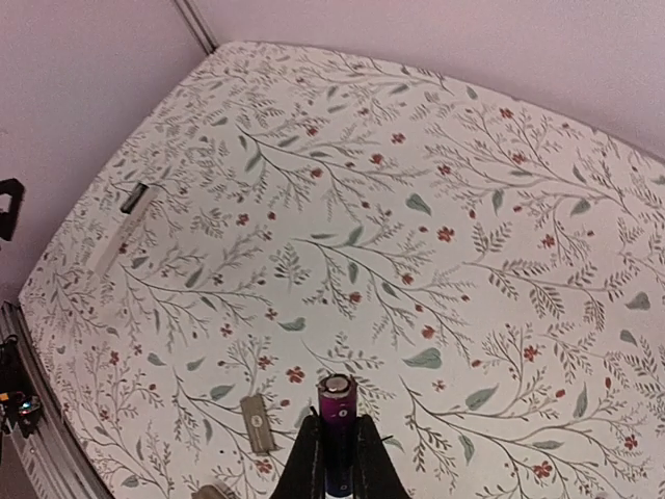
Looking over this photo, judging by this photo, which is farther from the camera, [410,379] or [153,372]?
[153,372]

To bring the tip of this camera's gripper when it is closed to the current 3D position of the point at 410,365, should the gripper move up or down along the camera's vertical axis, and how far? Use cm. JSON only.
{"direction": "down", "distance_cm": 5.2}

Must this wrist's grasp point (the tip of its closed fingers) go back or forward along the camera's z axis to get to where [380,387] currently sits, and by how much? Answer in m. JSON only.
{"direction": "forward", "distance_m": 0.201}

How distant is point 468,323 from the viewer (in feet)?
0.98

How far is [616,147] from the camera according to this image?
1.075ft

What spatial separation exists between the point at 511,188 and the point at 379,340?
0.21 m

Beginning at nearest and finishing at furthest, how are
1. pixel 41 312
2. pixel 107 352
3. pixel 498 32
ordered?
pixel 498 32
pixel 107 352
pixel 41 312

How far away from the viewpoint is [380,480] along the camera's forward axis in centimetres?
6.1

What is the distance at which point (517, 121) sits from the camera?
0.38 meters

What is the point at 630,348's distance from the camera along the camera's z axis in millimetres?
240

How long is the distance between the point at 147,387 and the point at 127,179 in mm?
362

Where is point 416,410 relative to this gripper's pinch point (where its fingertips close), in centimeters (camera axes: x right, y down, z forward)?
(6.9, 8.8, 18.4)

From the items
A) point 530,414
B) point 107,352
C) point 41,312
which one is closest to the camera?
point 530,414

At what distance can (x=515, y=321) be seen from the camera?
0.939 ft

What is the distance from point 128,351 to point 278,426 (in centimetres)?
22.4

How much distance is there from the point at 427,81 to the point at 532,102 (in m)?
0.15

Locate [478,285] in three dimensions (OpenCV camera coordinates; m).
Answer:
(0.135, 0.036, 0.311)

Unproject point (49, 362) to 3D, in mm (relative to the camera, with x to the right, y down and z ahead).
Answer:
(-446, 180, 410)

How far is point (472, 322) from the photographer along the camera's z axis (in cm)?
29.8

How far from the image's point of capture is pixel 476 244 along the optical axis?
32.9 centimetres

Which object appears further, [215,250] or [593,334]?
[215,250]

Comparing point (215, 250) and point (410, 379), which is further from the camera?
point (215, 250)

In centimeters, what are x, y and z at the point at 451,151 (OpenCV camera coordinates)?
(13.5, -11.1, 38.4)

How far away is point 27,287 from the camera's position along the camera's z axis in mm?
507

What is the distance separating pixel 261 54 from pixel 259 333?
0.52 metres

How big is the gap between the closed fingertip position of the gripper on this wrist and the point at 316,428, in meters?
0.01

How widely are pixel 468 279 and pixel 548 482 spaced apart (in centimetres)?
20.4
